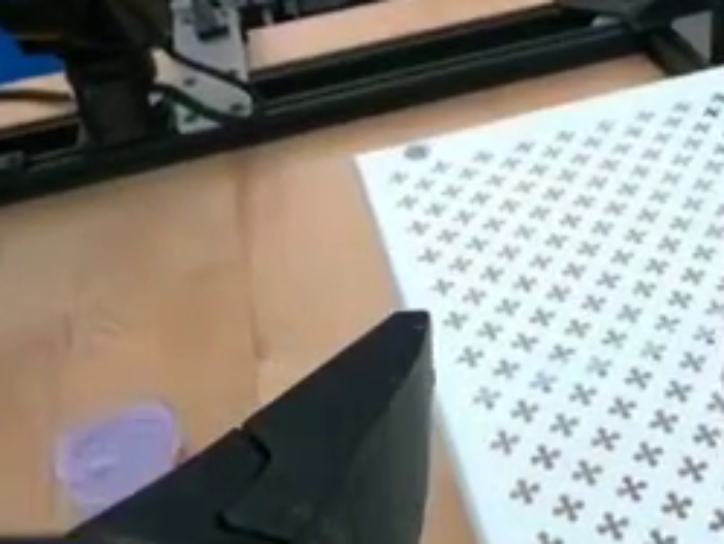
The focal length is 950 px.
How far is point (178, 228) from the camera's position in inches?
22.75

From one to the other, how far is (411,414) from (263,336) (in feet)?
1.33

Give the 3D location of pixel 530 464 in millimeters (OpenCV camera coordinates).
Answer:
(42, 47, 232)

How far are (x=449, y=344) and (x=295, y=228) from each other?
0.30 metres

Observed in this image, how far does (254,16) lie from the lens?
214.8 centimetres

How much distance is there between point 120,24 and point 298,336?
23.2 centimetres

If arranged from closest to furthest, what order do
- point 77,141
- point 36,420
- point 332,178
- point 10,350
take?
point 36,420 < point 10,350 < point 332,178 < point 77,141

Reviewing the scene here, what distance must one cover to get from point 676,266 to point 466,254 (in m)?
0.07

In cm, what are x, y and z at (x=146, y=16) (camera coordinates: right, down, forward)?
(-13.1, -15.9, 59.0)

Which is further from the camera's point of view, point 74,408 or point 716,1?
point 716,1

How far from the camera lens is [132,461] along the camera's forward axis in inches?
15.46

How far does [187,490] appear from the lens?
0.07 meters

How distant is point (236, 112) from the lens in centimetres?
63.5

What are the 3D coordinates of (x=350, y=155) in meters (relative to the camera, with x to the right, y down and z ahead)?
(-0.006, -0.075, 0.607)

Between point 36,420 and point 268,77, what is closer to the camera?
point 36,420

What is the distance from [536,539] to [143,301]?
0.35m

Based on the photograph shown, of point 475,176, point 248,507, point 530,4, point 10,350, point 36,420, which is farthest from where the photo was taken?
point 530,4

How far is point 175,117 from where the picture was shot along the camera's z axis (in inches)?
25.12

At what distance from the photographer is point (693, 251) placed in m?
0.28

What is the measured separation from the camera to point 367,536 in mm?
77

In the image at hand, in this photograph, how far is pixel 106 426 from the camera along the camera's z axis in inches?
16.15

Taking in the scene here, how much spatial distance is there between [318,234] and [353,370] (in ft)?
1.51

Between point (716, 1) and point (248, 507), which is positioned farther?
point (716, 1)
